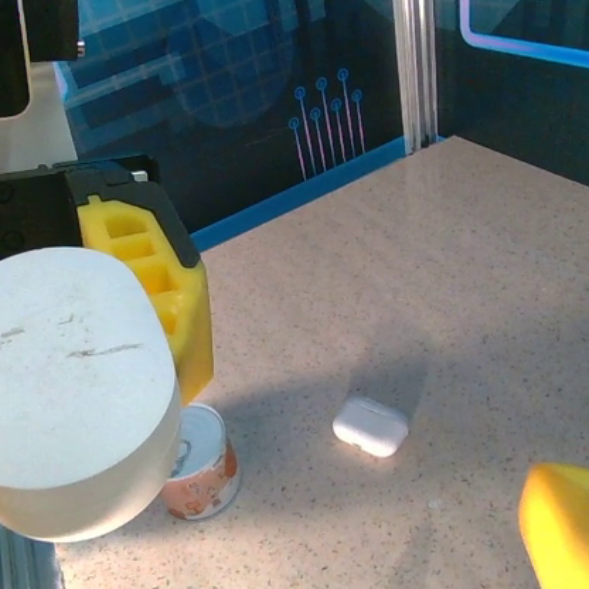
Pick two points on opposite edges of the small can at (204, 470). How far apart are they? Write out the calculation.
Actual span ≈ 8.5 cm
Edges: (193, 518), (219, 414)
Apparent span = √((219 - 193)² + (518 - 414)²) = 107 px
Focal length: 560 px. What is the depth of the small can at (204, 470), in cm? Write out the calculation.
Distance = focal length · actual span / apparent span = 560 · 8.5 / 107 = 44.5 cm
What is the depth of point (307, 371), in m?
0.551
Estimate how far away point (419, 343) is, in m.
0.543
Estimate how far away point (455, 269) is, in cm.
61.3
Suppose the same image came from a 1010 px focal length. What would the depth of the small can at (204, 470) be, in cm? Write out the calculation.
Distance = focal length · actual span / apparent span = 1010 · 8.5 / 107 = 80.2 cm
